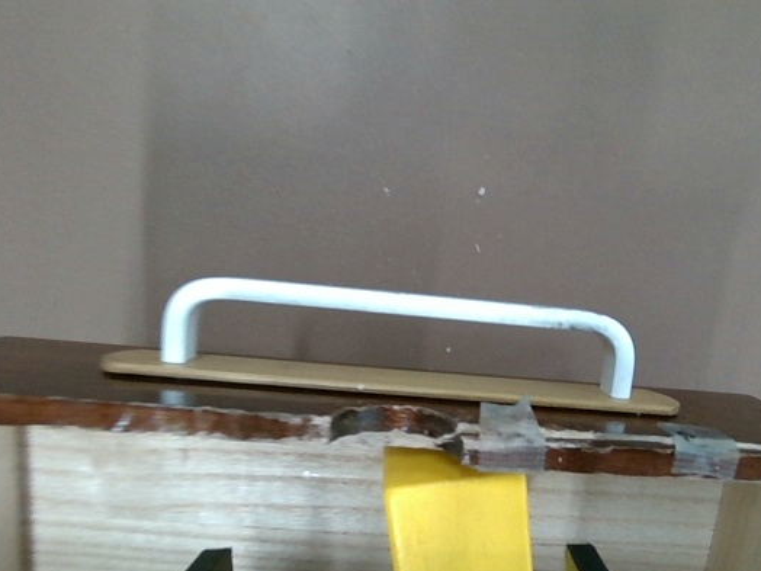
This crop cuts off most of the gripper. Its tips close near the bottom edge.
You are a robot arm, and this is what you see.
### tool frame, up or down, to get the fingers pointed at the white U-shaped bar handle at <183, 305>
Up.

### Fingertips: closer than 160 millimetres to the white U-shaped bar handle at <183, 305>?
Yes.

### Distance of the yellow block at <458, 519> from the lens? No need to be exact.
Around 189 millimetres.

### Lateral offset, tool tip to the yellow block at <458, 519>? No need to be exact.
Right by 18 millimetres.

